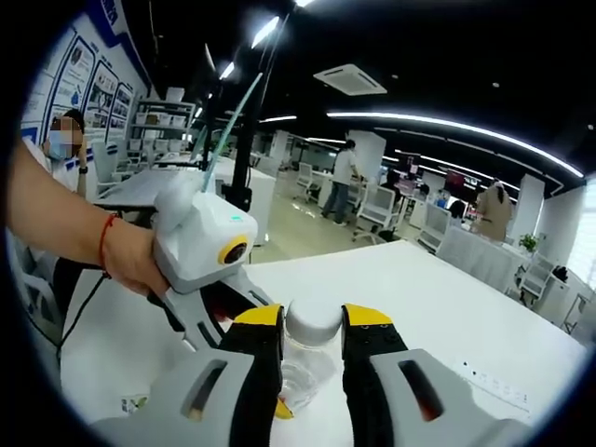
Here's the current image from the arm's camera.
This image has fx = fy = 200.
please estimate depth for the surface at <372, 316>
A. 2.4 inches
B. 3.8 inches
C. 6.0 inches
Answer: B
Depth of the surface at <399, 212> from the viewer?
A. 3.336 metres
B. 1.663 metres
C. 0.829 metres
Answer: A
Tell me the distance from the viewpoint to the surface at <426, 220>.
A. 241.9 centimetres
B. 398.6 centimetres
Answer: A
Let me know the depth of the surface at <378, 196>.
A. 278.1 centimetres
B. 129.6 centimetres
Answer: A
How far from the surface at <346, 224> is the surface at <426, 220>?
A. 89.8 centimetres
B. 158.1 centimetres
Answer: B
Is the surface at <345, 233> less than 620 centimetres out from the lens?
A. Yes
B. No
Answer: A
